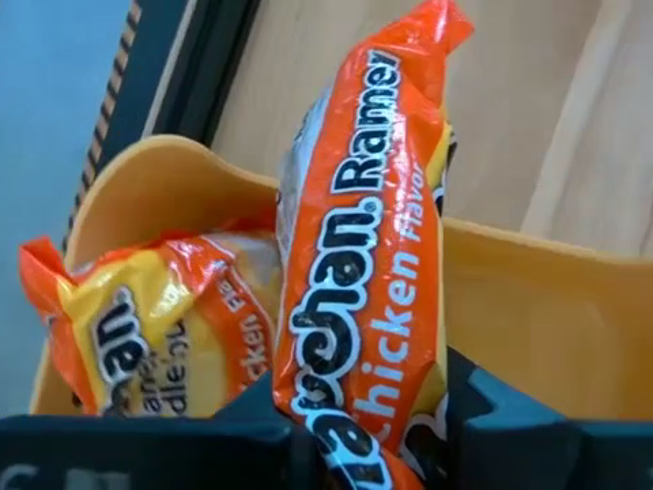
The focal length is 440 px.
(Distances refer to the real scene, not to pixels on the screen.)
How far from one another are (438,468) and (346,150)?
0.057 m

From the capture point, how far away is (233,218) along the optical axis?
16.6cm

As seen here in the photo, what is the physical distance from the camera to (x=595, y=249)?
182mm

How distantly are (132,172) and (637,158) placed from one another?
0.193 meters

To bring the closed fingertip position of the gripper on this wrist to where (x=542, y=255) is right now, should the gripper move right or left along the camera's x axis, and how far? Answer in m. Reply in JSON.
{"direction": "right", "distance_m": 0.076}

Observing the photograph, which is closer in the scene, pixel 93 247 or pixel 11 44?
pixel 93 247

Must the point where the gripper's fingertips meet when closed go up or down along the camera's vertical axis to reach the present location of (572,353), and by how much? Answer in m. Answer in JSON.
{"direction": "down", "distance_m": 0.024}

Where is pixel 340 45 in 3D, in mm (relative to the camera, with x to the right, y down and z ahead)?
(6, -93, 206)

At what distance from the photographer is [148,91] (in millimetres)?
213

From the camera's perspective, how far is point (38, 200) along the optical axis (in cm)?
122.1

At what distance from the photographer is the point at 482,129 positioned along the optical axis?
0.631 feet

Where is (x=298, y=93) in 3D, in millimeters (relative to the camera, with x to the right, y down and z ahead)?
(-13, -71, 208)

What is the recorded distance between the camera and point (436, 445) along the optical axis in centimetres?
6.6

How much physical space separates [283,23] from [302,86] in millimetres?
34

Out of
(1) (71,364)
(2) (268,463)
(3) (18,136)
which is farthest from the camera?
(3) (18,136)

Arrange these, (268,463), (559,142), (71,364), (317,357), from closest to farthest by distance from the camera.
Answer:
(268,463)
(317,357)
(71,364)
(559,142)

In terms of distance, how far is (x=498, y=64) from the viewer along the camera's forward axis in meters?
0.193

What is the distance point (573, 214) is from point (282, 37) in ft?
0.504

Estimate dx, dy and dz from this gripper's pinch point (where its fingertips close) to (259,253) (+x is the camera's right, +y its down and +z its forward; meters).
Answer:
(-0.030, -0.017, 0.034)

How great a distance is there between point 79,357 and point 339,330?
8.4 centimetres

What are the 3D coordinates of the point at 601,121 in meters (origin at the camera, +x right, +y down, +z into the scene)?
(0.114, -0.051, 0.184)

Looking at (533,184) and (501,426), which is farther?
(533,184)

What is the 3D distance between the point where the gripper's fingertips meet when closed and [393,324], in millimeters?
41

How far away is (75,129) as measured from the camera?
1.212 meters

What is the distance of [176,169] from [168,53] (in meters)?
0.098

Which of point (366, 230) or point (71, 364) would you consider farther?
point (71, 364)

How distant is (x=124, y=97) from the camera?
0.721 ft
